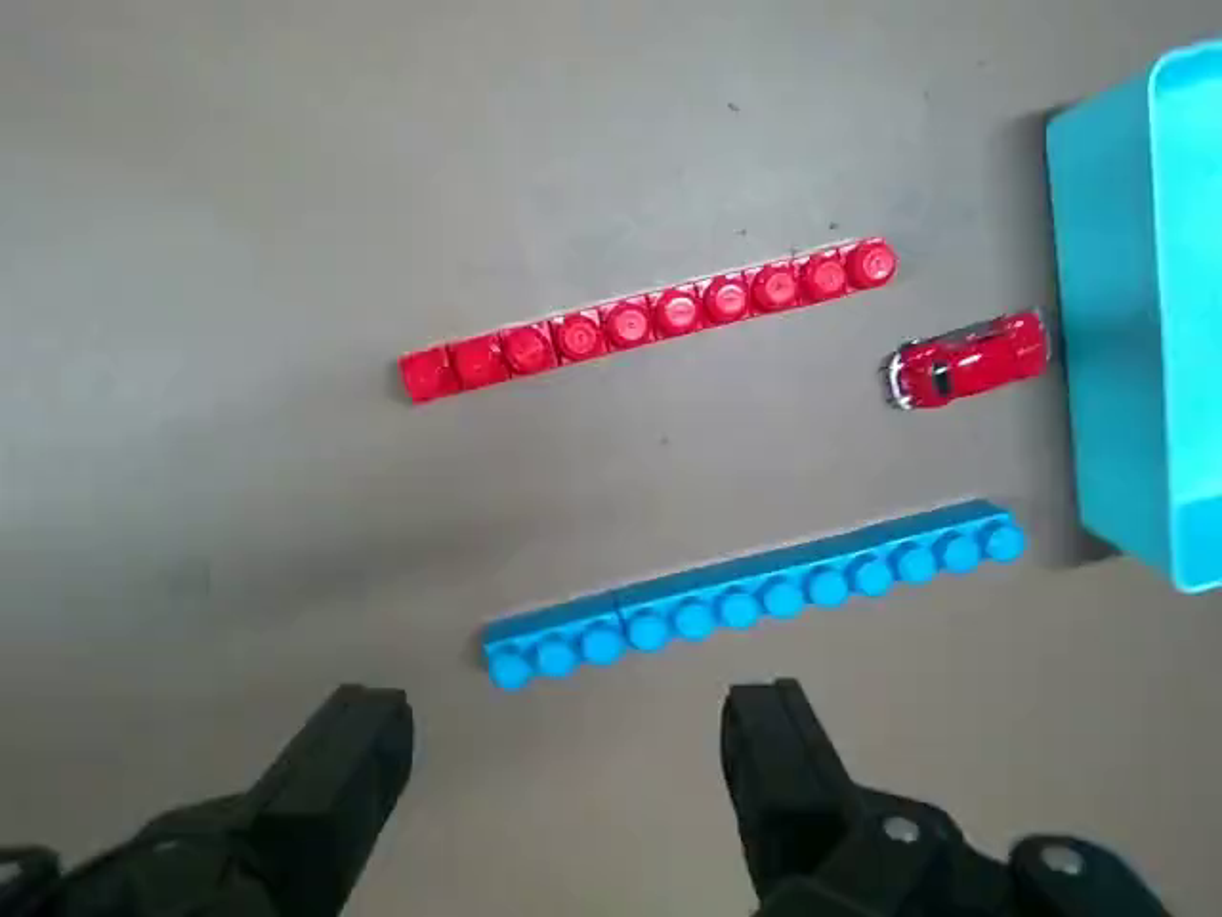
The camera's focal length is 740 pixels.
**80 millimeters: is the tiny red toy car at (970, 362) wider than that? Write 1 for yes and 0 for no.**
0

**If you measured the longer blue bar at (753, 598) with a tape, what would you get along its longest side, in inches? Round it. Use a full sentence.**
Judging from the image, the longer blue bar at (753, 598) is about 15 inches long.

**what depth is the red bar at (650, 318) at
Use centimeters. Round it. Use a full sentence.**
The camera sees the red bar at (650, 318) at a depth of 45 centimeters.

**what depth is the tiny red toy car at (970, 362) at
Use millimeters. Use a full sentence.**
From the lens, the tiny red toy car at (970, 362) is about 492 millimeters away.

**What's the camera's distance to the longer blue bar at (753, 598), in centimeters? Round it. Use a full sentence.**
From the viewpoint of this photo, the longer blue bar at (753, 598) is 50 centimeters away.

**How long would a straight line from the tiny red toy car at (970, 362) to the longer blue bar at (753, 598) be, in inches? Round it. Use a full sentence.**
The estimated distance from the longer blue bar at (753, 598) to the tiny red toy car at (970, 362) is 8 inches.

